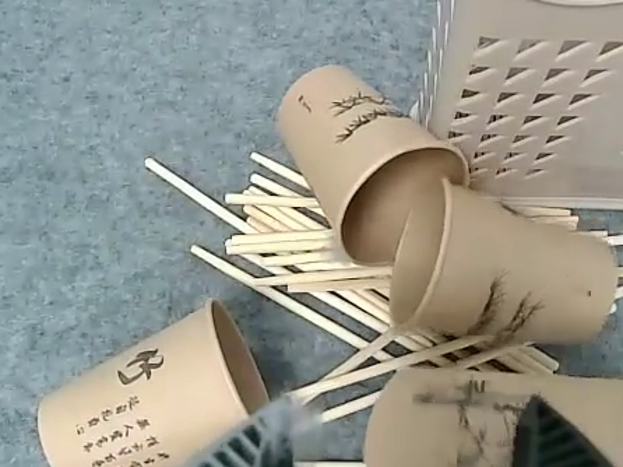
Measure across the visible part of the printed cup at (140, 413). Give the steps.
Physical span: about 10.4 cm
Opposite edges: (50, 465), (249, 351)
Apparent span = sqrt((249 - 50)^2 + (465 - 351)^2) = 229 px
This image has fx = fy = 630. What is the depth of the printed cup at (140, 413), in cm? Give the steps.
Distance from the camera = focal length * physical span / apparent span = 630 * 10.4 / 229 = 28.6 cm
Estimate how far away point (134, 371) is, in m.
0.271
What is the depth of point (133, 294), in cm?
34.7
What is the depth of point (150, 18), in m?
0.403
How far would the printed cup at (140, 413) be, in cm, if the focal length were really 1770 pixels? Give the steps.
Distance from the camera = focal length * physical span / apparent span = 1770 * 10.4 / 229 = 80.4 cm
